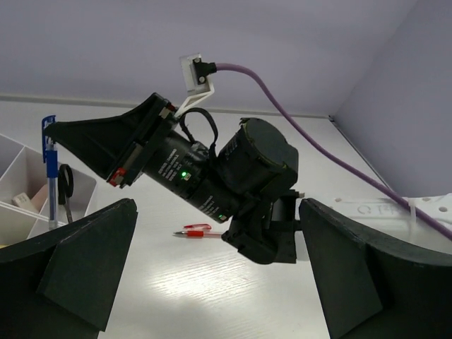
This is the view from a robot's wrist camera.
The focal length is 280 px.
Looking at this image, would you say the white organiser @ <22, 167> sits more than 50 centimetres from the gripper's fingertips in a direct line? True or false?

false

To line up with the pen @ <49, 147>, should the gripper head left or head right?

left

